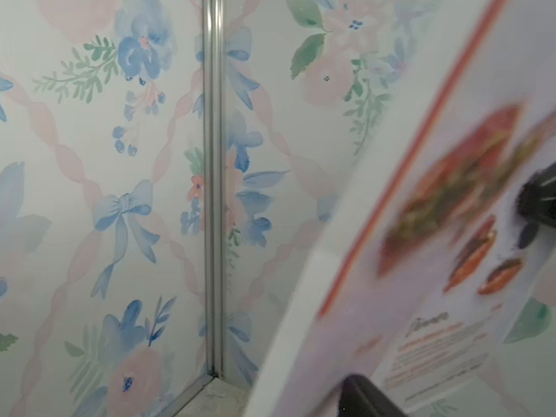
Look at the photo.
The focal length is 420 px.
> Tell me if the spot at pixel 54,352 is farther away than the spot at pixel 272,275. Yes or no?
no
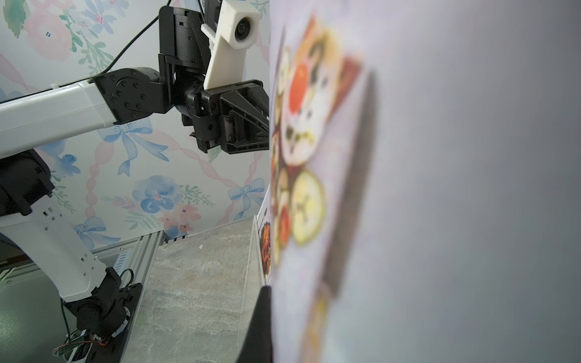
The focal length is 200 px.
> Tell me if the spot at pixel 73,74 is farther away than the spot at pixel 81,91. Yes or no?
yes
